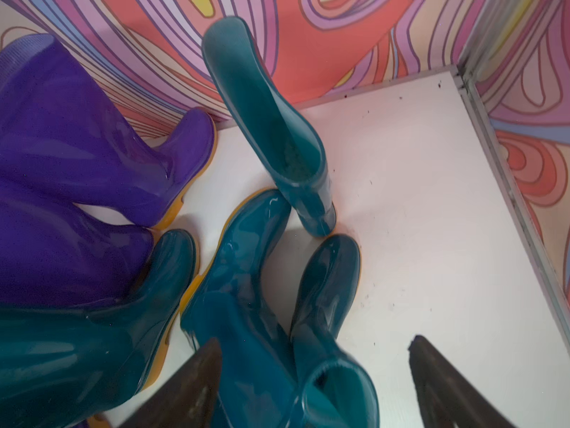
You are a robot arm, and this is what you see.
Reading the image from its top edge downward, does the purple boot at (64, 144) come after the teal boot at (69, 360)?

No

Which half of the picture (right or left) would you mask so that the teal boot at (69, 360) disappears?

Left

